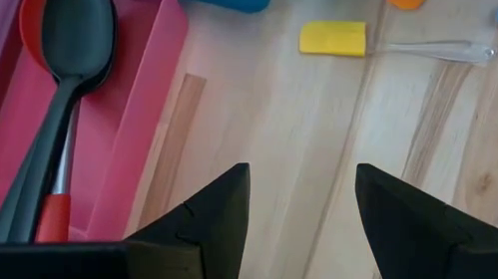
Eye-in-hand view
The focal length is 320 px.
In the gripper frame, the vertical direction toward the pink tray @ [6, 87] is down.
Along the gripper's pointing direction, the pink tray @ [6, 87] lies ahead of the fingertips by 0.225 m.
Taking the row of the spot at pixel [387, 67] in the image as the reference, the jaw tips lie below it.
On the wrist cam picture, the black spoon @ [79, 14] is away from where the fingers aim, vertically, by 0.047 m up.
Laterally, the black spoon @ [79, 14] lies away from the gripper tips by 0.187 m to the left.
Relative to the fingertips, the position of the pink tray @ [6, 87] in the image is higher.
